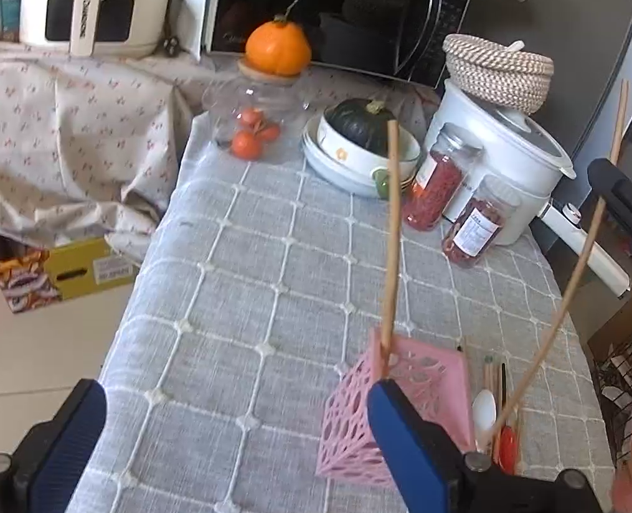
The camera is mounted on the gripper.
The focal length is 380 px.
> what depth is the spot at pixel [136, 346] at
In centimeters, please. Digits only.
27.8
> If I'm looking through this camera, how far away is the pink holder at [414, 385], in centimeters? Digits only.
24.1
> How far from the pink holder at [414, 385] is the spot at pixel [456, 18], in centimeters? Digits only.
64.7
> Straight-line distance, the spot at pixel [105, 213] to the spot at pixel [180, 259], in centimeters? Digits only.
29.8
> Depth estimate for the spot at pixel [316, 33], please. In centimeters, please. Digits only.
52.0
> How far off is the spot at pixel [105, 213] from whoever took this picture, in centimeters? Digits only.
55.1
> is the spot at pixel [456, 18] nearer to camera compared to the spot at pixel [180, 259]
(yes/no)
no
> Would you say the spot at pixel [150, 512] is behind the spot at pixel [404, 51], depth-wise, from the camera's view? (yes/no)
no
